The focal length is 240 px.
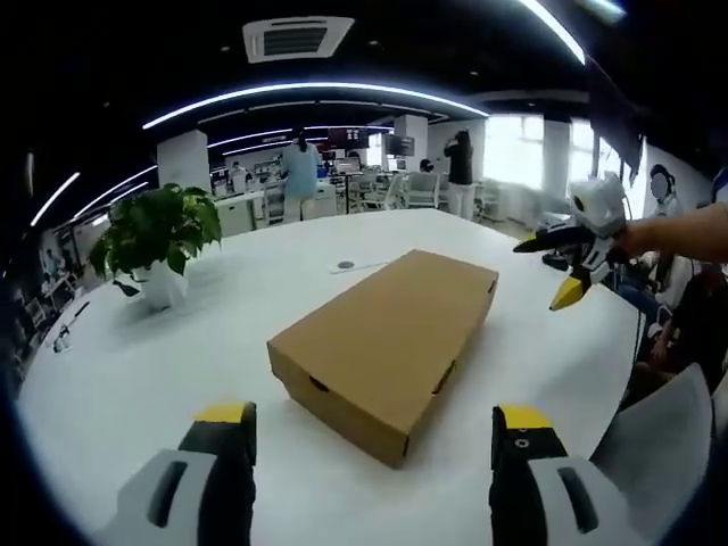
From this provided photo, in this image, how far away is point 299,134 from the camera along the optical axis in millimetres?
2085

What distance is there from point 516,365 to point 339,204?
3694mm

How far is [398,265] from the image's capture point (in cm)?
35.7

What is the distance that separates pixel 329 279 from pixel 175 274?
389 mm

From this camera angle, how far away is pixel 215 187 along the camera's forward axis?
4092 millimetres

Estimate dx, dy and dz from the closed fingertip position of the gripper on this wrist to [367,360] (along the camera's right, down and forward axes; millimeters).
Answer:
(-4, 2, 71)

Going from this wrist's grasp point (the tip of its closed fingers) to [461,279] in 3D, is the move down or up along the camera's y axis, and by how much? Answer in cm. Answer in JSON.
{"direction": "up", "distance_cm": 7.4}

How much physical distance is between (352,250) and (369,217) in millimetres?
426

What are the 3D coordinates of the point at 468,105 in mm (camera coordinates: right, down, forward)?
(1945, -4019, 3547)

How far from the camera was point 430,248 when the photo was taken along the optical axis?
0.684 meters

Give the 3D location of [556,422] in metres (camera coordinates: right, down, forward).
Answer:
(0.222, 0.154, 0.200)

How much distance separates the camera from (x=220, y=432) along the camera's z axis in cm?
6.7

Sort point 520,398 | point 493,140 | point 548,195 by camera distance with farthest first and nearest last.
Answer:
point 493,140, point 548,195, point 520,398

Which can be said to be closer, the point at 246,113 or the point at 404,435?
the point at 404,435

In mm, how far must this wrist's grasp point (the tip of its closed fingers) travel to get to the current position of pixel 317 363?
81

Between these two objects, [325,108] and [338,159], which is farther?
[325,108]

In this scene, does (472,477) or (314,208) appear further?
(314,208)

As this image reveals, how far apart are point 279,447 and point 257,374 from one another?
118 mm

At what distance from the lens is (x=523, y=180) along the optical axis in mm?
3652

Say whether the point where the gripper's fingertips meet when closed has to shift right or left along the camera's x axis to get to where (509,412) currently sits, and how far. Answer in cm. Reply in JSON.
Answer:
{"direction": "right", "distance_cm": 6.6}

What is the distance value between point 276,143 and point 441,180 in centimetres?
463.1

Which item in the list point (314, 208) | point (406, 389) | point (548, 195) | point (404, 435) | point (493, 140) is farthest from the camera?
point (493, 140)

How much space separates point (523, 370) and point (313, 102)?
5492mm

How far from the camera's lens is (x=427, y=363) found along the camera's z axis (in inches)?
7.49

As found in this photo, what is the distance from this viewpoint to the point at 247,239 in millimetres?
841

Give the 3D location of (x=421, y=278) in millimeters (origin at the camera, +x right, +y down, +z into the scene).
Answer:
(63, -25, 322)

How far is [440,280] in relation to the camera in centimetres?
31.6
